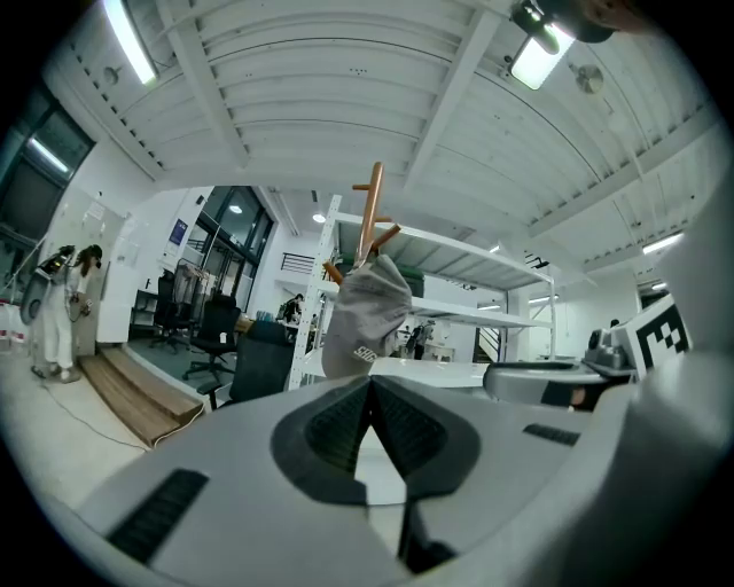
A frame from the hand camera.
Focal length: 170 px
Where in the image do you see the cap, and how far from the camera (in m)? Return JSON.
Answer: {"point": [365, 321], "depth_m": 0.27}
